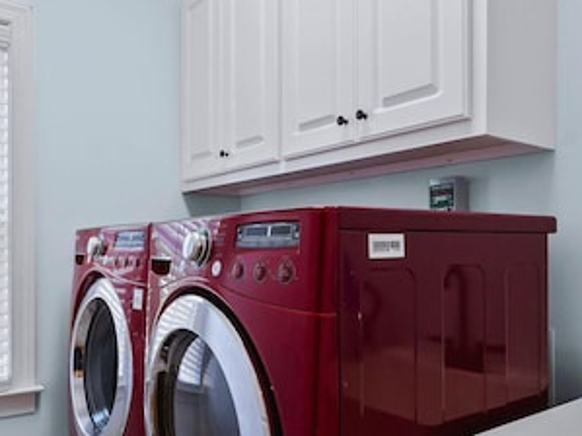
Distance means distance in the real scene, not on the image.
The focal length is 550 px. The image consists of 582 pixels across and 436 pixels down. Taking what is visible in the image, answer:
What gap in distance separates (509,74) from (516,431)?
0.84 m

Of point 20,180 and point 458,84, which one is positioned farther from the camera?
point 20,180

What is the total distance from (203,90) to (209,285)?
1393 millimetres

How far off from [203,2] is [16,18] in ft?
2.35

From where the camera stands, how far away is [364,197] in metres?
2.01

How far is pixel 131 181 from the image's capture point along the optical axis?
236 centimetres

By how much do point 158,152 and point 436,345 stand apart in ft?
5.67

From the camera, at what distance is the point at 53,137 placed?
2174 mm

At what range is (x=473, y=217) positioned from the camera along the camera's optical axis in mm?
1131

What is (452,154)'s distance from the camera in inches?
64.1

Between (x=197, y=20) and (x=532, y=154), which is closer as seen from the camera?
(x=532, y=154)

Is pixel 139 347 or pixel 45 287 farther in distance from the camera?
pixel 45 287

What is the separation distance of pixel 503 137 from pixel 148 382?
1057 mm

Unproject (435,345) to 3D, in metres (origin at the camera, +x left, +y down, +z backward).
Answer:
(-0.28, 0.25, -1.03)

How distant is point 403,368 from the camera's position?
97 cm

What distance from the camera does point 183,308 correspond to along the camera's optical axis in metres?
1.20

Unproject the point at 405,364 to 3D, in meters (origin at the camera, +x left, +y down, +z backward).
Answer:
(-0.21, 0.27, -0.97)

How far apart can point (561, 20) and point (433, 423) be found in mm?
1138

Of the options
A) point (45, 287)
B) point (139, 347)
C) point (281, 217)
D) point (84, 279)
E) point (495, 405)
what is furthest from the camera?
point (45, 287)

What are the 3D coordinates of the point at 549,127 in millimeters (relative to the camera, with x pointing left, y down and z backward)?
(-704, -242, -1477)

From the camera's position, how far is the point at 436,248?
3.43 ft

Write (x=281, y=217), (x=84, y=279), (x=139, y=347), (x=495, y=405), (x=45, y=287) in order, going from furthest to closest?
1. (x=45, y=287)
2. (x=84, y=279)
3. (x=139, y=347)
4. (x=495, y=405)
5. (x=281, y=217)

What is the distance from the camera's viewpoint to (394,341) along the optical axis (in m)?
0.96
